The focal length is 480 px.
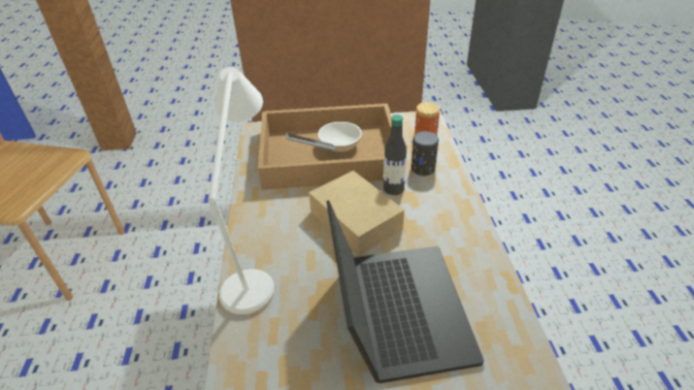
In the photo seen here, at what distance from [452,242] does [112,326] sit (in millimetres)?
1440

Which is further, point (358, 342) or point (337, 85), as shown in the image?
point (337, 85)

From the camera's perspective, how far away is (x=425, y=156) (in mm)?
1328

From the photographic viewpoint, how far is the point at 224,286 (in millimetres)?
1071

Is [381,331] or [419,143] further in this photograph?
[419,143]

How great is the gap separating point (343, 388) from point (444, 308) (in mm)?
269

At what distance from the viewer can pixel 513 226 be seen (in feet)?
7.414

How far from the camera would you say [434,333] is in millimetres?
967

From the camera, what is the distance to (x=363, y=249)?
1.147 metres

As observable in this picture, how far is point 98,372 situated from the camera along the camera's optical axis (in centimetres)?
176.9

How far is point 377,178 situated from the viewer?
136.0cm

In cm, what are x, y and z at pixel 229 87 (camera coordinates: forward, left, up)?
(96.5, 23.3, 21.4)

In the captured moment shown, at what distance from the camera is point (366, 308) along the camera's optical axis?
40.17 inches

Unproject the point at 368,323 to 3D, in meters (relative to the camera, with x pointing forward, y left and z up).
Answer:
(0.991, -0.045, -0.265)

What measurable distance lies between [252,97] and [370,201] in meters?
0.379

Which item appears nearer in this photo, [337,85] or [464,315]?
[464,315]

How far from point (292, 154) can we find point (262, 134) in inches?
4.29

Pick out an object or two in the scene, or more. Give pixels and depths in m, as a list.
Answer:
- laptop [403,311]: 1.008 m
- bowl [341,135]: 1.523 m
- bottle [395,158]: 1.234 m
- can [424,153]: 1.322 m
